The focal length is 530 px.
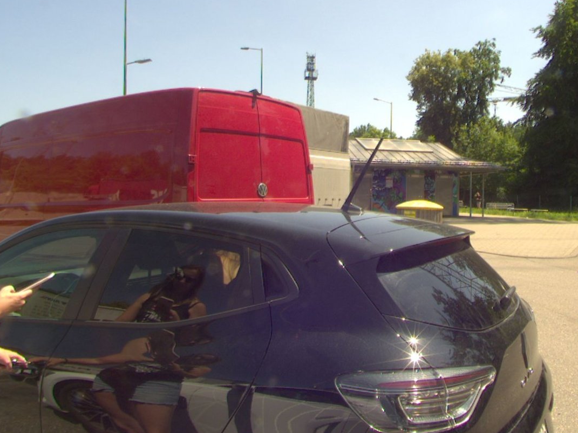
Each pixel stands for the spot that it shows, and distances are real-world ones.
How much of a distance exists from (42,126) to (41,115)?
0.18 meters

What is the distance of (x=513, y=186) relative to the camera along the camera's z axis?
52.7m

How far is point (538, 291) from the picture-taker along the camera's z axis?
7.96m

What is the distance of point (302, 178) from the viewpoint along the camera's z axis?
610 centimetres

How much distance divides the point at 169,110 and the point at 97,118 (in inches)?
50.8

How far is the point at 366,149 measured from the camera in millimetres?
29776

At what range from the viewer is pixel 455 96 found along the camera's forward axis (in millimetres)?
61243

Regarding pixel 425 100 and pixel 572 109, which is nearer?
pixel 572 109

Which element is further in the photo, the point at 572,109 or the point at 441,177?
the point at 572,109

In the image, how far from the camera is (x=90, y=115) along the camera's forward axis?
6.23m

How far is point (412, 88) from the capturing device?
62.0m

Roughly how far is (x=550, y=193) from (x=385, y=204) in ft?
101

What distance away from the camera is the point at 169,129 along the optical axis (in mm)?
5227

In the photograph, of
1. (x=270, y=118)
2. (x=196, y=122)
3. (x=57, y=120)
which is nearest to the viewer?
(x=196, y=122)

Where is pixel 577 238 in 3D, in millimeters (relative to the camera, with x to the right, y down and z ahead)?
(9719, 716, 16913)

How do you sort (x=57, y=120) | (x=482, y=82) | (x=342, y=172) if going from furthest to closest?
(x=482, y=82)
(x=342, y=172)
(x=57, y=120)

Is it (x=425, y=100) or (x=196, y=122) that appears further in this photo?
(x=425, y=100)

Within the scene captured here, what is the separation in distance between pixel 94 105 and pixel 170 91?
1.39m

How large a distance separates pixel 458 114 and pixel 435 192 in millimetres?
35361

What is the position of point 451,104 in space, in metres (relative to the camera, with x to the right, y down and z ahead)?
(19.29, -12.75, 60.58)

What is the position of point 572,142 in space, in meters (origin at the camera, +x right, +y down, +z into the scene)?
(26.24, -6.61, 46.20)

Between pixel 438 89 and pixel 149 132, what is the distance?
5903 cm

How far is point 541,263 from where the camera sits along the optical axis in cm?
1126
